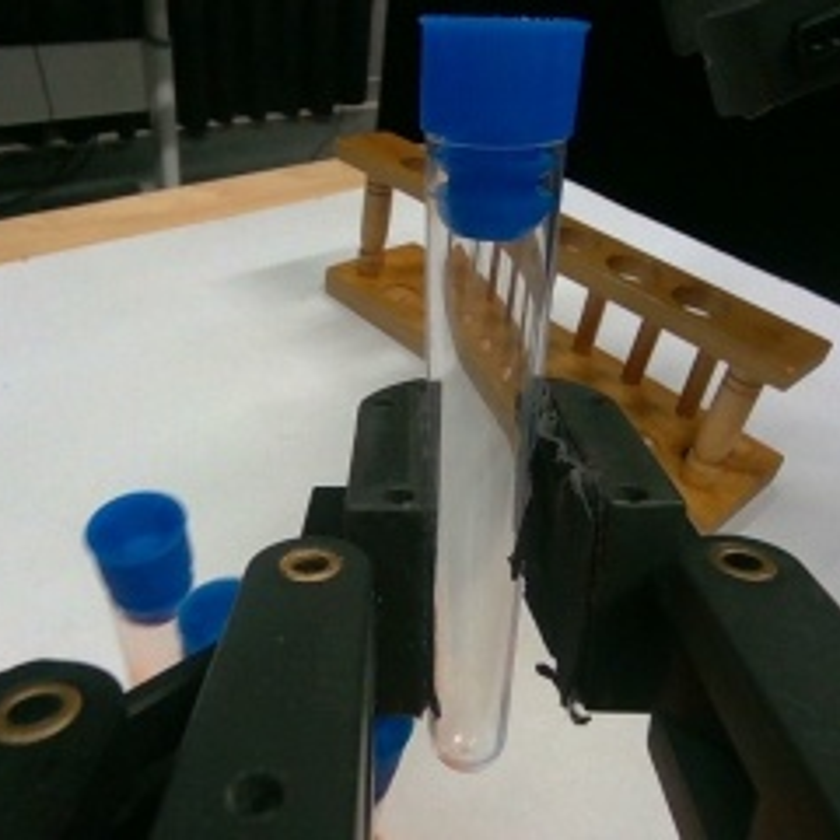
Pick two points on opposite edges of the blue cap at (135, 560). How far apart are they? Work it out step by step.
Real span ~ 1.5 cm
Edge pixels: (101, 575), (188, 539)
Span in the image = sqrt((188 - 101)**2 + (575 - 539)**2) = 94 px
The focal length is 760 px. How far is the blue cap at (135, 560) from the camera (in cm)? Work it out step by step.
Distance from the camera = focal length * real span / span in the image = 760 * 1.5 / 94 = 12.1 cm
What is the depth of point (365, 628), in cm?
6.4
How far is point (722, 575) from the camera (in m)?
0.07
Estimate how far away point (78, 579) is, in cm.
25.6
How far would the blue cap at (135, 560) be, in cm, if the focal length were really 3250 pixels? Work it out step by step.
Distance from the camera = focal length * real span / span in the image = 3250 * 1.5 / 94 = 51.9 cm
